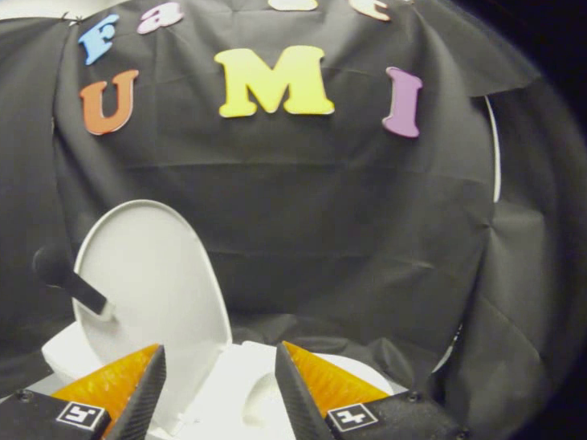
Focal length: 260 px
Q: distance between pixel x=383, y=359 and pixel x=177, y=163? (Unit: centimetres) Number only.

138.5

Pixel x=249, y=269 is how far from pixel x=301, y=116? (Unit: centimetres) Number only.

73.4

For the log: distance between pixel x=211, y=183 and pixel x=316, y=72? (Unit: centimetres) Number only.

64.3

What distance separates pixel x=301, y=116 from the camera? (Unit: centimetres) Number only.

85.3

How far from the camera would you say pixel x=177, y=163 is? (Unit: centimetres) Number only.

95.8

